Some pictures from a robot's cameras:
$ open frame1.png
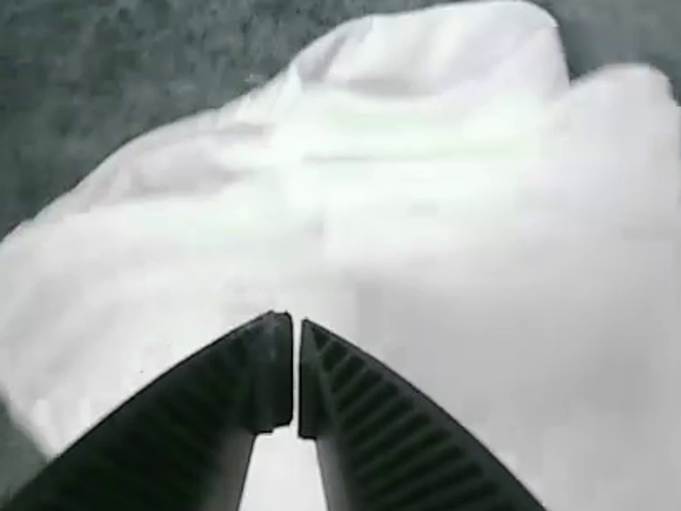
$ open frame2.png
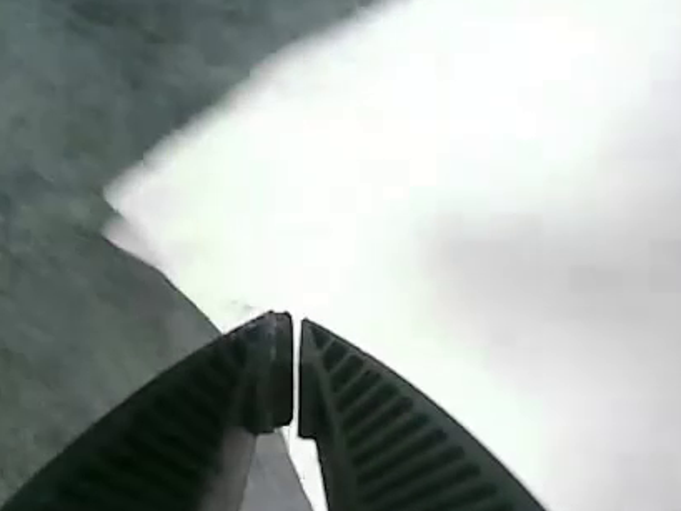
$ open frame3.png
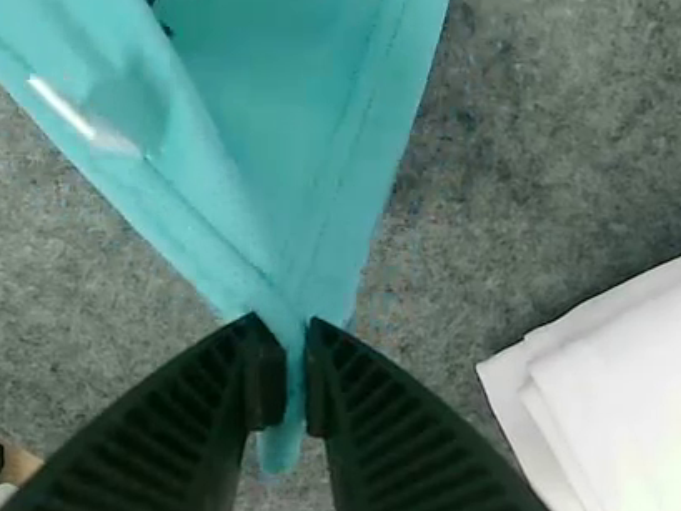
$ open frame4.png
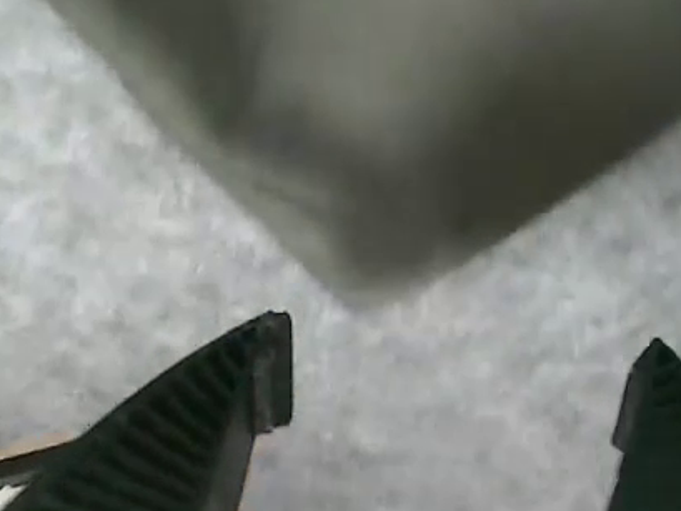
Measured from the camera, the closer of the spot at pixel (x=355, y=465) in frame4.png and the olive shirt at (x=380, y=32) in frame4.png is the olive shirt at (x=380, y=32) in frame4.png.
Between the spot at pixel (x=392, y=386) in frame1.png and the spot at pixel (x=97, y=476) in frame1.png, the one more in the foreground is the spot at pixel (x=97, y=476) in frame1.png.
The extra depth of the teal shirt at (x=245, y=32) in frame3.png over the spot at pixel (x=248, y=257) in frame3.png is two inches.
